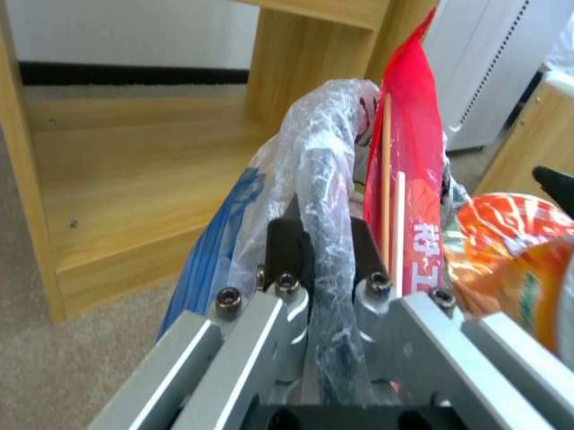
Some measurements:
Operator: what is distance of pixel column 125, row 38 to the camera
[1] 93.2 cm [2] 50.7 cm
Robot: 1
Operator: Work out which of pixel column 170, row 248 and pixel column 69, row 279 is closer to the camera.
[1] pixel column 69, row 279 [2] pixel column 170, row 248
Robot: 1
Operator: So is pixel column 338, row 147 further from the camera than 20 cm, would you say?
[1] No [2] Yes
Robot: 1
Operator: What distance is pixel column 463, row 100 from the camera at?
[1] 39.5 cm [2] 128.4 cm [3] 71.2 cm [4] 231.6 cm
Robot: 2
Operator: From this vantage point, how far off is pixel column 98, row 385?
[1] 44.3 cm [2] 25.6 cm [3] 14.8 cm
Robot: 1
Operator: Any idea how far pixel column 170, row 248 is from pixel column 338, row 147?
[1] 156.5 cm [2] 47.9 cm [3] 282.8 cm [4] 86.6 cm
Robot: 2
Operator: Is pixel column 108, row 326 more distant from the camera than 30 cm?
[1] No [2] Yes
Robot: 2
